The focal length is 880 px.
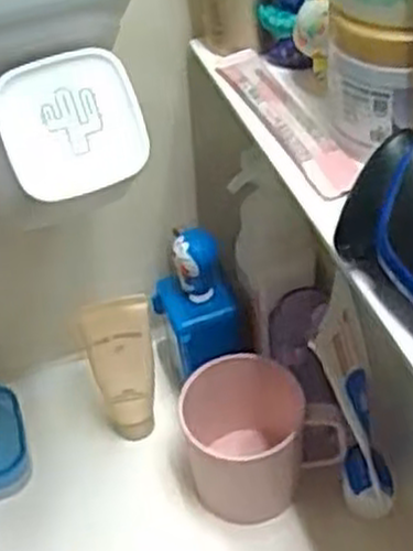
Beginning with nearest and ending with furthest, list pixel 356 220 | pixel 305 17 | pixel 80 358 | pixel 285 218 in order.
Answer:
pixel 356 220
pixel 305 17
pixel 285 218
pixel 80 358

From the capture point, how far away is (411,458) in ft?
1.846

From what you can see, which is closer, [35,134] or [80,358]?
[35,134]

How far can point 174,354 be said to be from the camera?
2.141 feet

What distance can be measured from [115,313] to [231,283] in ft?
0.305

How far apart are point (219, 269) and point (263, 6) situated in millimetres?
186

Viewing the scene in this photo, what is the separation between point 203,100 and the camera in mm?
558

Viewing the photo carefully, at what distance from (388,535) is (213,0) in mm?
345

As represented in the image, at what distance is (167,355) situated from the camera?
2.149 ft

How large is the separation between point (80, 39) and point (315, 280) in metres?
0.247

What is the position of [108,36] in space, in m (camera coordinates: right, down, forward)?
(-0.044, -0.106, 0.383)

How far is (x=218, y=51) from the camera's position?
0.495 m

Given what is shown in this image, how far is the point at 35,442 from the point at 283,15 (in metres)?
0.342

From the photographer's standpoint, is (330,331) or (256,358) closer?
(330,331)

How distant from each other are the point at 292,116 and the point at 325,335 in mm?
112

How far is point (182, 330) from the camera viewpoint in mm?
577

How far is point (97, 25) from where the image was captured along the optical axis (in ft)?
1.209

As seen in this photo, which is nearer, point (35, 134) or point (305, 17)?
point (35, 134)

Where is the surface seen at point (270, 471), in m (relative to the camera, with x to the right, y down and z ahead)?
(0.040, 0.120, 0.555)

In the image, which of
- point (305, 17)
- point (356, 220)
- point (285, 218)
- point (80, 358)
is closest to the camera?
point (356, 220)

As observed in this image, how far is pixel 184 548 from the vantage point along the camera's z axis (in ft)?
1.991

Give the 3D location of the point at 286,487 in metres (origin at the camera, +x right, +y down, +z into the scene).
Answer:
(0.050, 0.131, 0.562)

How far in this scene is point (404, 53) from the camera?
1.206 feet
